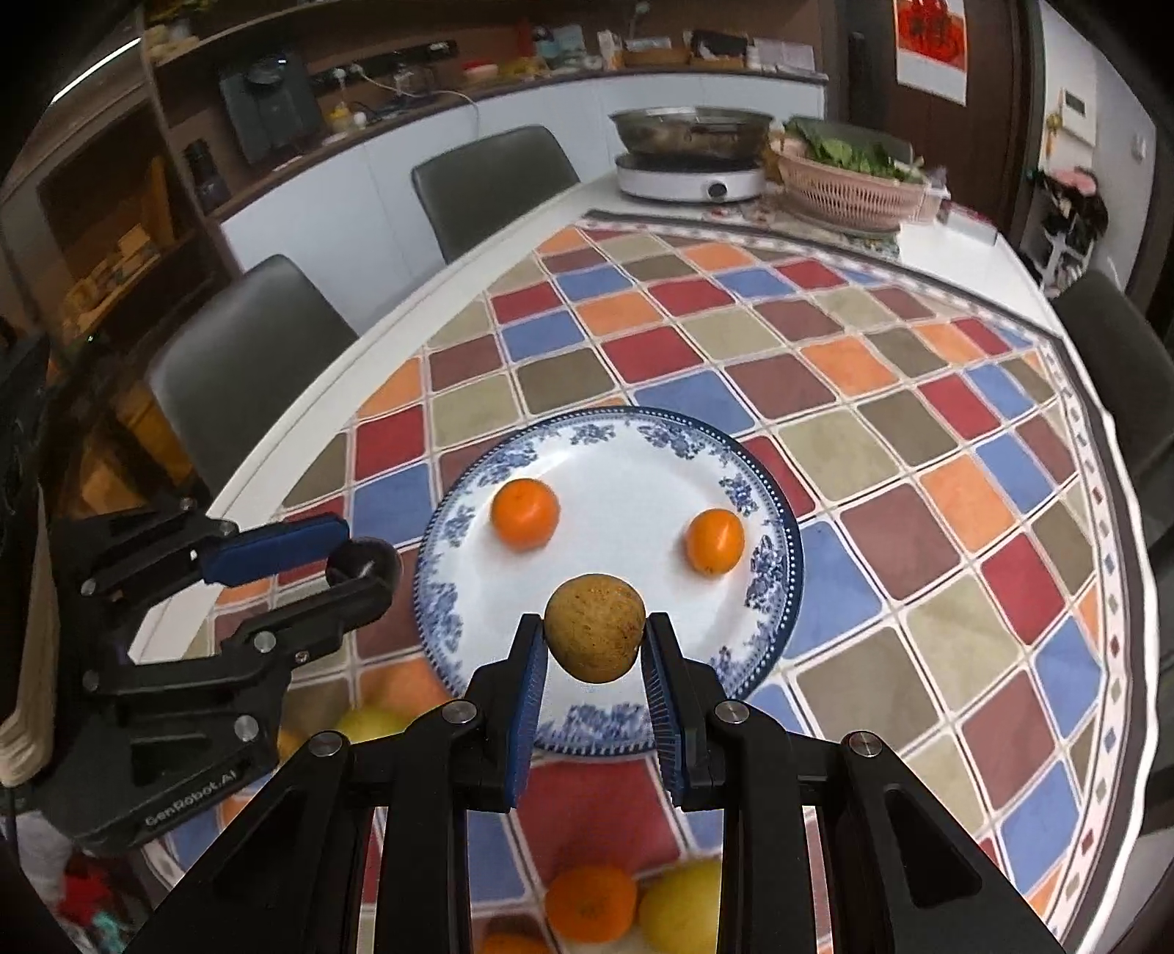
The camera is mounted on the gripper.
From the image, the width of the small orange near [523, 514] is estimated at 3.8 cm.
To fit around the brown fruit near [593, 621], the fingers should spread 2.4 cm.
The image puts the plate at a depth of 28.2 cm.
Of the small orange near [523, 514] and the metal pan, the shallower in depth is the small orange.
